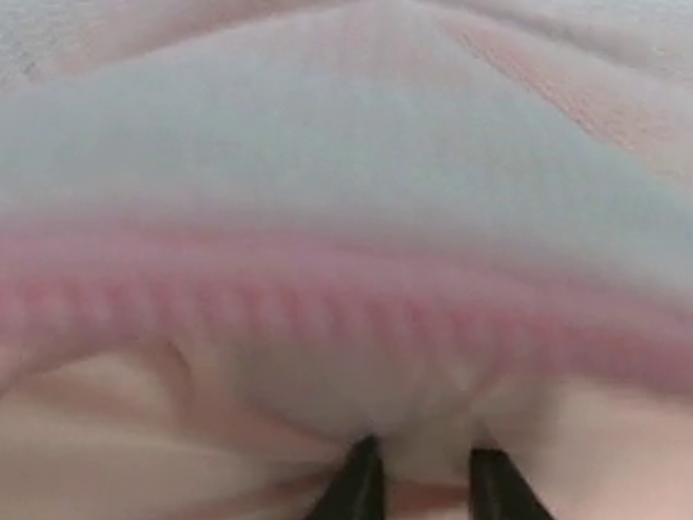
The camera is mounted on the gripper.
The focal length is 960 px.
Operator: Estimate, in the real 3D scene, the distance from the spot at [411, 13] to the spot at [674, 8].
A. 0.078 metres B. 0.036 metres C. 0.169 metres
Robot: B
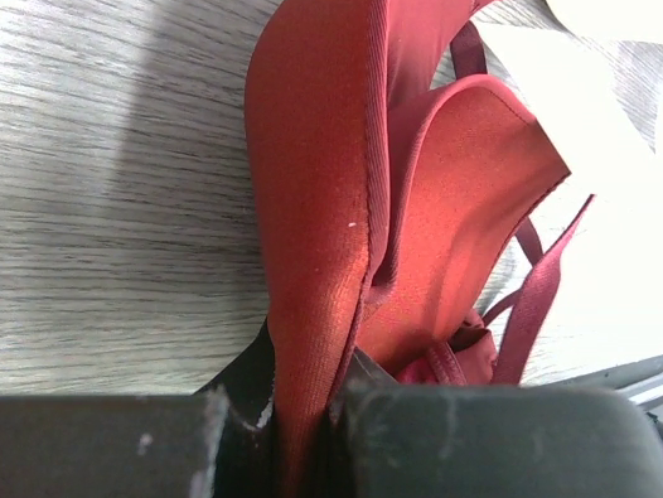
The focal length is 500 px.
Operator: Estimate, in the real 3D scene, the distance from the spot at [107, 240] to the spot at [296, 492].
A. 0.118 metres B. 0.081 metres
Robot: B
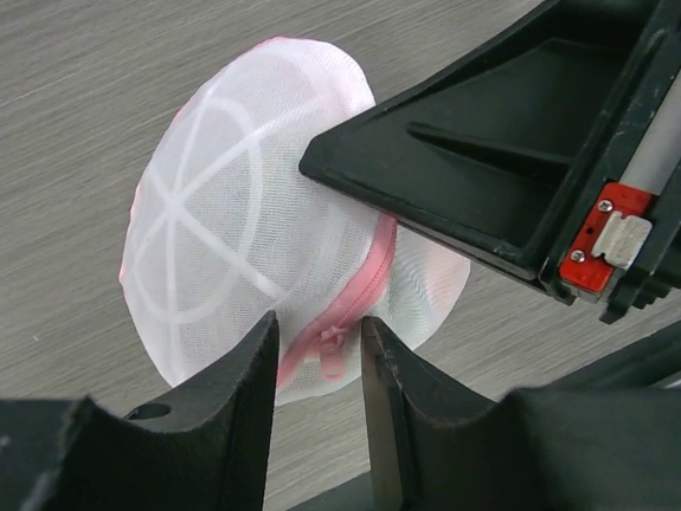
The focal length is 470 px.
Operator: Estimate, in the real 3D scene, the distance from the spot at [348, 50] to the spot at [488, 209].
A. 0.058 metres B. 0.123 metres C. 0.262 metres
Robot: C
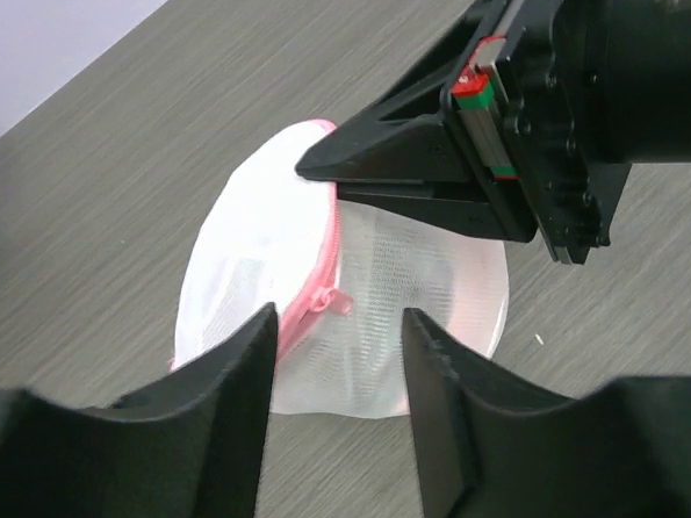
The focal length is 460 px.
Operator: Estimate, in the real 3D scene, the distance from the spot at [171, 188] to the spot at [185, 180]. (Unit: m)
Robot: 0.017 metres.
